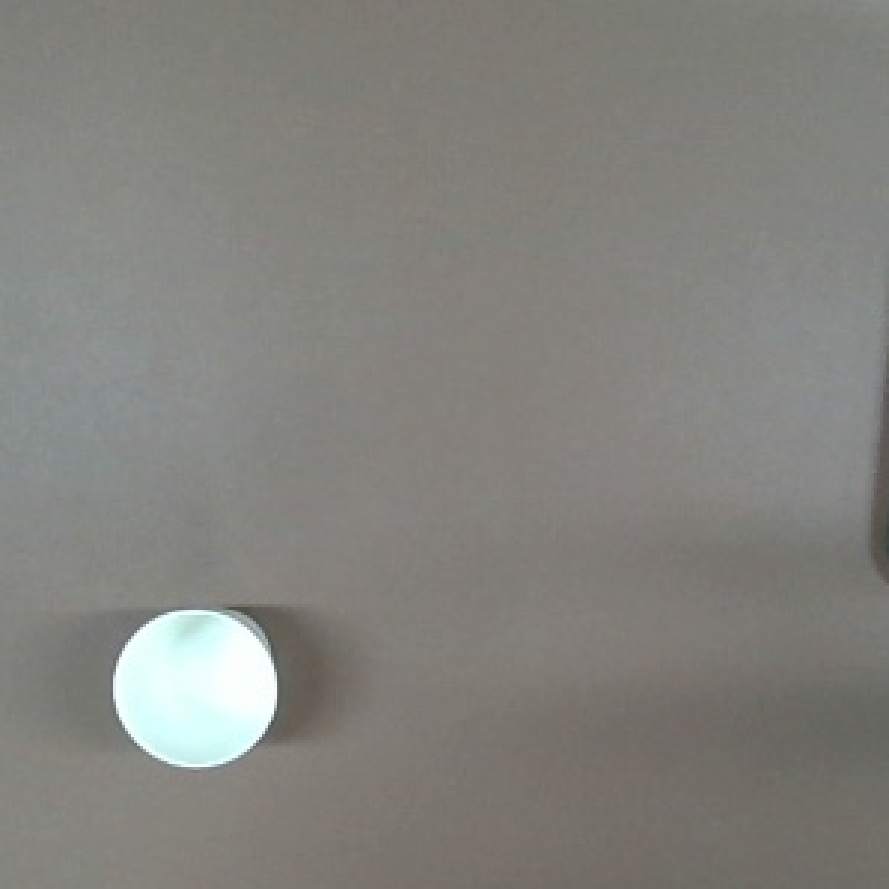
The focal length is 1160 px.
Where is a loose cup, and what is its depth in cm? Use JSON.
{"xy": [191, 691], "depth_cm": 55.3}
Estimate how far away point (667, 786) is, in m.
0.665
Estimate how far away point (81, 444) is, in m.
0.611
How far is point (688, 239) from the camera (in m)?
0.624
